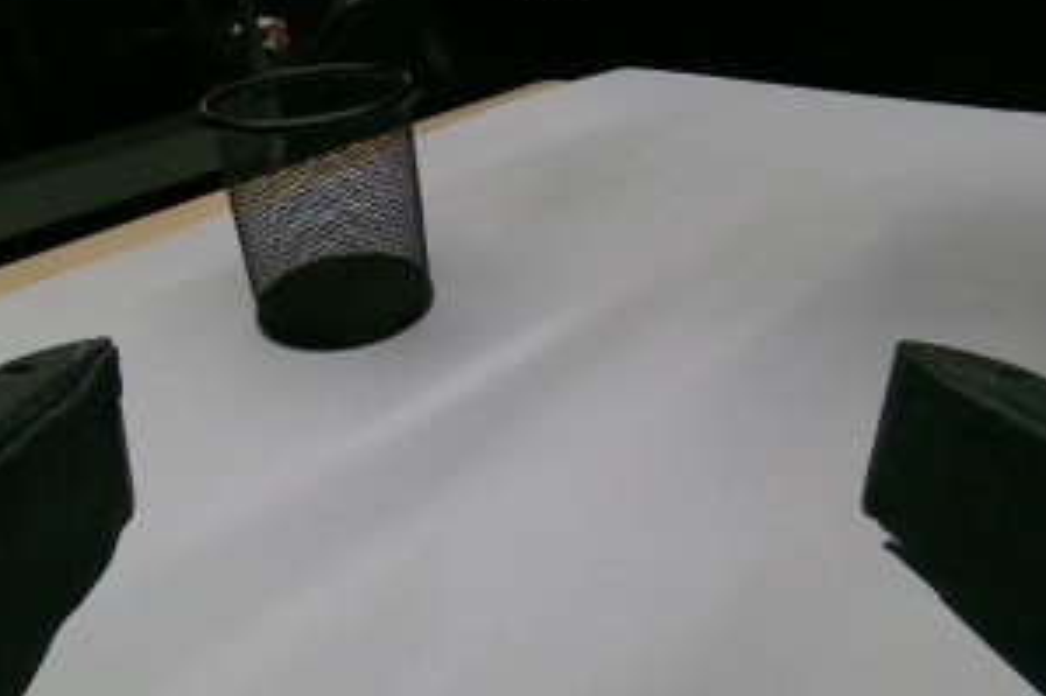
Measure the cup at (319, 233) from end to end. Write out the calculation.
Actual size ≈ 12.0 cm
Endpoints: (302, 67), (331, 349)
Size in the image = √((331 − 302)² + (349 − 67)²) = 283 px
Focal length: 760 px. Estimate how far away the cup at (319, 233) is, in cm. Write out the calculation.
Depth = focal length × actual size / size in the image = 760 × 12.0 / 283 = 32.2 cm
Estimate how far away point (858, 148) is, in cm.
48.1
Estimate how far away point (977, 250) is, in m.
0.356
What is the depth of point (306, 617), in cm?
21.0
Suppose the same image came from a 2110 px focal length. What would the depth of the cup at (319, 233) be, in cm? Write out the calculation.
Depth = focal length × actual size / size in the image = 2110 × 12.0 / 283 = 89.5 cm
